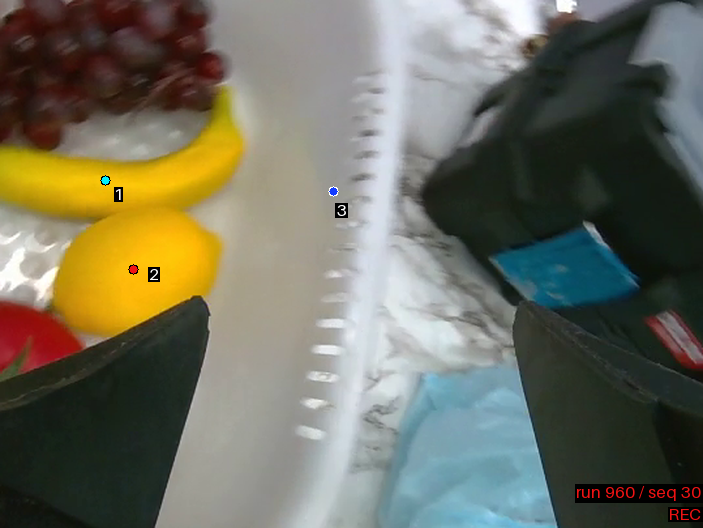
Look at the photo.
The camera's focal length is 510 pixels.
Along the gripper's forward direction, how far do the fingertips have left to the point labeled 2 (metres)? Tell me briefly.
Estimated 0.083 m.
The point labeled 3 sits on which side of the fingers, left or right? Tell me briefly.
Pretty sure it's left.
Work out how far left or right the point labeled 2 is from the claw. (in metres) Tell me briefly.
Approximately 0.125 m to the left.
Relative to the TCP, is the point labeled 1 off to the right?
Nope.
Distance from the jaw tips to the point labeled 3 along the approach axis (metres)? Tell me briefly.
0.112 m ahead.
